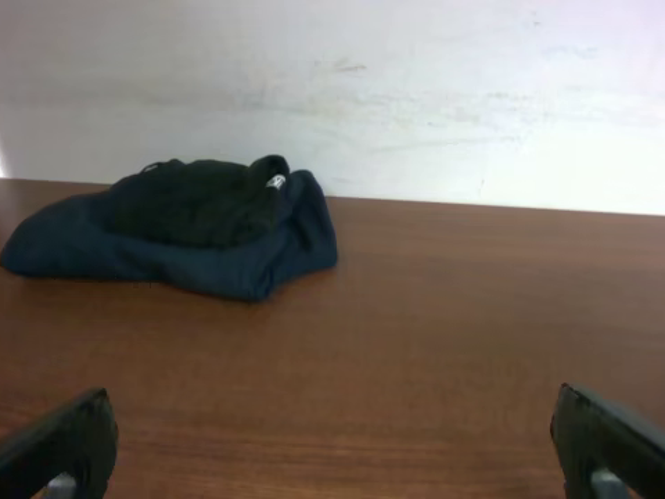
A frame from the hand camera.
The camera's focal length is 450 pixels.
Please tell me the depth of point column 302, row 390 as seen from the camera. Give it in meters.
0.319 m
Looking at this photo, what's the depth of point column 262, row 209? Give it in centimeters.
46.3 cm
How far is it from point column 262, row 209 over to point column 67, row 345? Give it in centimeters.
21.0 cm
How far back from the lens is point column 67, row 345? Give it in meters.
0.355 m
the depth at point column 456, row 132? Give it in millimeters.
572 mm
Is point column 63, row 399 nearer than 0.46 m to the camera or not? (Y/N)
Y
